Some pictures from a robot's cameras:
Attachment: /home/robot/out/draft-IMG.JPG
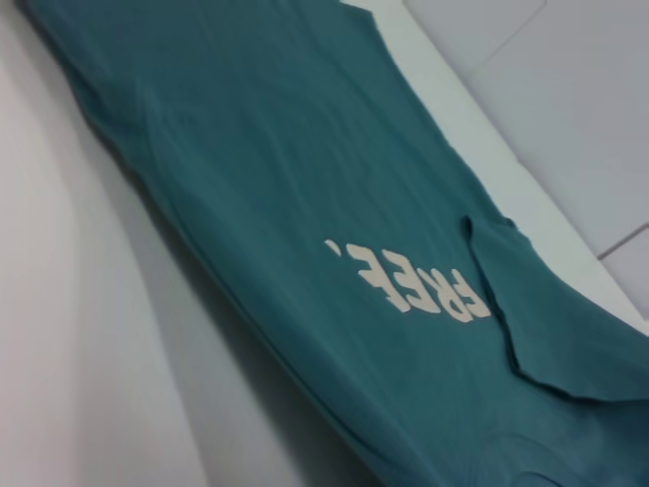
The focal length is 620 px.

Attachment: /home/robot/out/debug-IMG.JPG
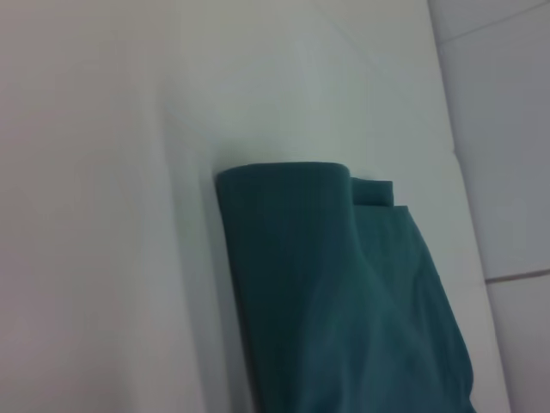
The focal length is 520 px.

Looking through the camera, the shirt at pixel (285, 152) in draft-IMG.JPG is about 42.2 cm away.
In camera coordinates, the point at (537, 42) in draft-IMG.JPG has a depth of 100.6 cm.
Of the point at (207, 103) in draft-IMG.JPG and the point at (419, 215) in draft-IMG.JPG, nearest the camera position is the point at (207, 103) in draft-IMG.JPG.
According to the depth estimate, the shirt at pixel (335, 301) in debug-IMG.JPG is 23.3 cm from the camera.
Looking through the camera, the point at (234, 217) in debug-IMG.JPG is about 24.0 cm away.
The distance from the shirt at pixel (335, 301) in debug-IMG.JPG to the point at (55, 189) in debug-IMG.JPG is 12.6 cm.
